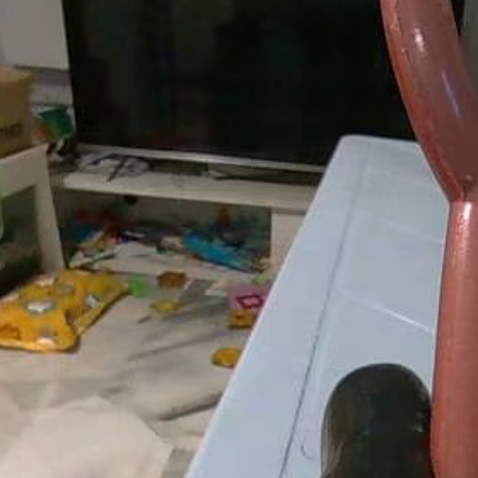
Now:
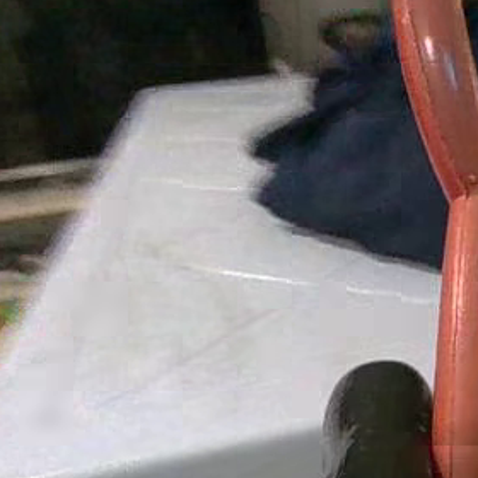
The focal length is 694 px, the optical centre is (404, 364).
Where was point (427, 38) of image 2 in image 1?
moved
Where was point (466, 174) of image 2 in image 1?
moved
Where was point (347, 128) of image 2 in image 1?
out of view
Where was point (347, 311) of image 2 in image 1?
out of view
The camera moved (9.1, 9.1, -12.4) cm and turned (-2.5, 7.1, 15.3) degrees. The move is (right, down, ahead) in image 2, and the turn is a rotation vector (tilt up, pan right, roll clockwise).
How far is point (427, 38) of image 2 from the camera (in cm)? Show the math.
Same point in image 1: it moved, so can't triangulate
Depth ≈ 8.8 cm
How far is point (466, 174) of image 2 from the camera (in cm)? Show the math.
Same point in image 1: it moved, so can't triangulate
Depth ≈ 9.1 cm
